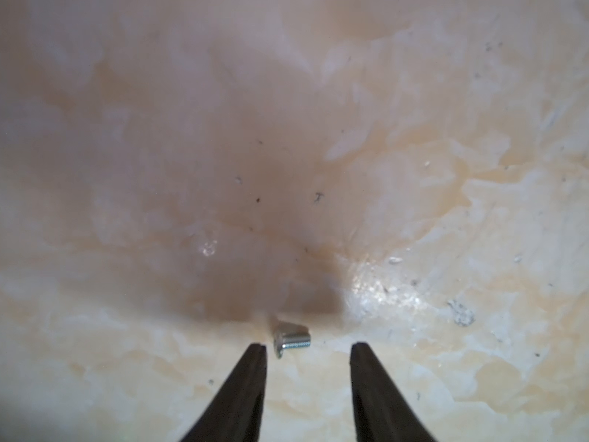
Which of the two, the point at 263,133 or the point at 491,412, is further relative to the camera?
the point at 491,412

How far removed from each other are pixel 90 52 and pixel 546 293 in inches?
7.99

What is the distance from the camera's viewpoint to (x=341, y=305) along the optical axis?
0.110 metres

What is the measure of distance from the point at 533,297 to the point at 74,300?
20.2 cm

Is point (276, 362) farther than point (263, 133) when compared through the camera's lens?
Yes

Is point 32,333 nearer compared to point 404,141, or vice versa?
point 404,141

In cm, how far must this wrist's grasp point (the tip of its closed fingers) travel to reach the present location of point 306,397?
4.3

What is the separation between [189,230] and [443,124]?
0.105m

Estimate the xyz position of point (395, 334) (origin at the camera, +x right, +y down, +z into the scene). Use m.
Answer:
(0.048, 0.050, 0.114)

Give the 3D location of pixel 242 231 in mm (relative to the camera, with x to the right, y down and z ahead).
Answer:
(-20, 4, 101)

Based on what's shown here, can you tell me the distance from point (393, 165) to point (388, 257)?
0.118ft

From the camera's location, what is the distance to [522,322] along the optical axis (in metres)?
0.112

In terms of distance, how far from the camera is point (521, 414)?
0.418 feet

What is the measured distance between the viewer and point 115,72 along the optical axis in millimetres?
86

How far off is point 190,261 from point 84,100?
0.064 m

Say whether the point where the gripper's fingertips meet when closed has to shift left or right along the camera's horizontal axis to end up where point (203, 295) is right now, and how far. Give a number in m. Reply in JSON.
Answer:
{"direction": "left", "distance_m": 0.043}

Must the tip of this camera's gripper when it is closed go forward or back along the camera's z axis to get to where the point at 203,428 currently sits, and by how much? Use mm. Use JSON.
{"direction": "back", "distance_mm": 36}

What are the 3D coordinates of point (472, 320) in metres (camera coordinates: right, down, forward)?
(0.083, 0.043, 0.112)

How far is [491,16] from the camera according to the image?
81 millimetres

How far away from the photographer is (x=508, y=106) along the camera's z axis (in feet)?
0.289

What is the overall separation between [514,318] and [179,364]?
15.7 cm

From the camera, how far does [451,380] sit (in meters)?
0.121

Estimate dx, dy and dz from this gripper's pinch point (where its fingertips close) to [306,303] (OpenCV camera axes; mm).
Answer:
(1, -15, 14)

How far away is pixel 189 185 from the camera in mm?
97

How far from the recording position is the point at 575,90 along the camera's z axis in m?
0.086
